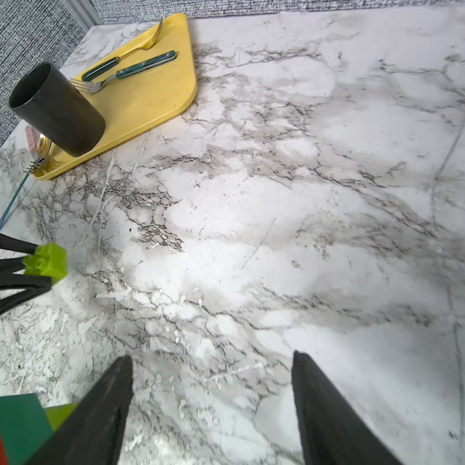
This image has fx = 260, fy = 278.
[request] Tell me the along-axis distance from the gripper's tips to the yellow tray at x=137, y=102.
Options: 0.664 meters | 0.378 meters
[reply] 0.378 meters
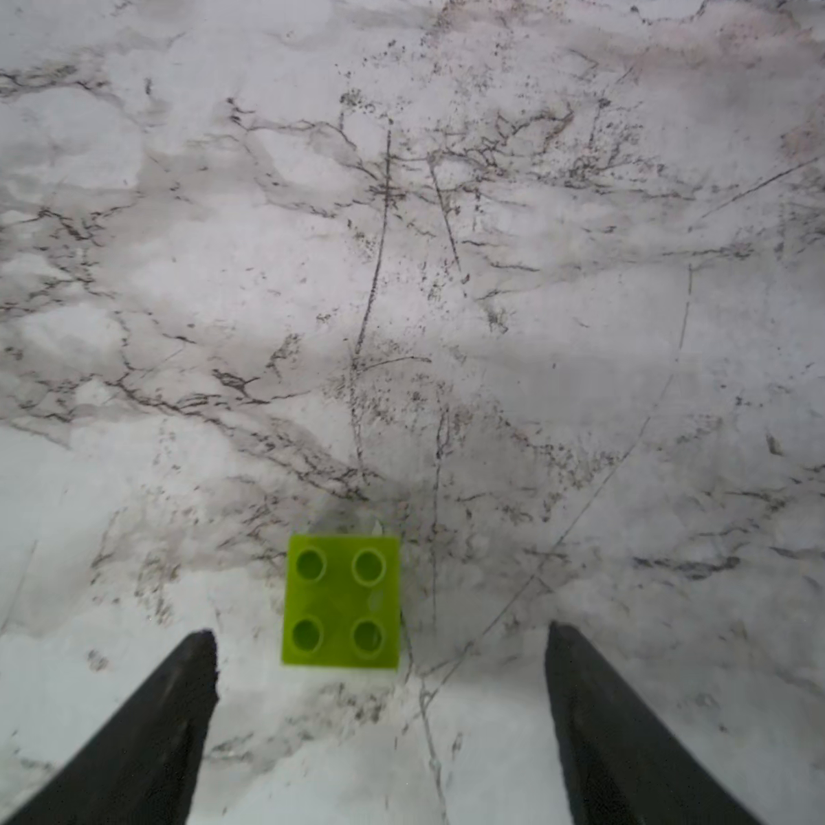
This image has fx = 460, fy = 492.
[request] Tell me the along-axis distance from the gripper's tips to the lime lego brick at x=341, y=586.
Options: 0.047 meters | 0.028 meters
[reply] 0.028 meters
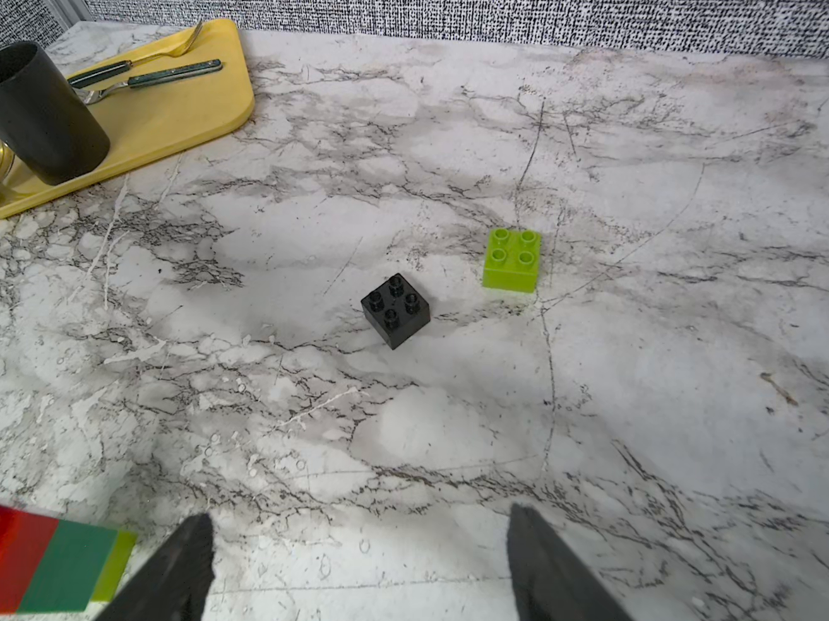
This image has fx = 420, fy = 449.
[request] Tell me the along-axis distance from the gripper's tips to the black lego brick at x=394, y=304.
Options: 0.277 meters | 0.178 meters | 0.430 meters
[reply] 0.178 meters
